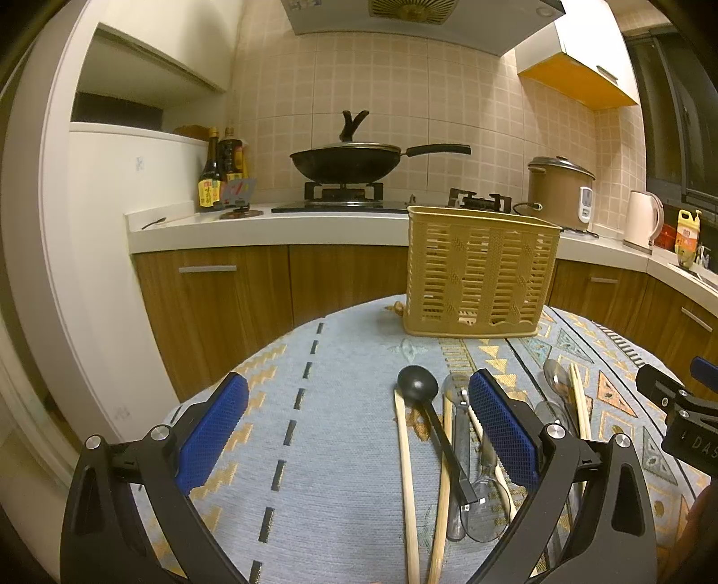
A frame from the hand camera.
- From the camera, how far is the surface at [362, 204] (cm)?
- ~67.9cm
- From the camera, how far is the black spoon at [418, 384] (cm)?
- ~22.4cm
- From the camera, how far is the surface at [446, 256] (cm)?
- ~28.2cm
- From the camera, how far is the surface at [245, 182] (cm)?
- ~49.2cm
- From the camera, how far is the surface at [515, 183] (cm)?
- ~97.9cm
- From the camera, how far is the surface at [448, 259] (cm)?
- ~28.2cm
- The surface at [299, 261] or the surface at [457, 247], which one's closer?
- The surface at [457, 247]
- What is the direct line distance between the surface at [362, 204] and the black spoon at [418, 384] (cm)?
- ~55.3cm
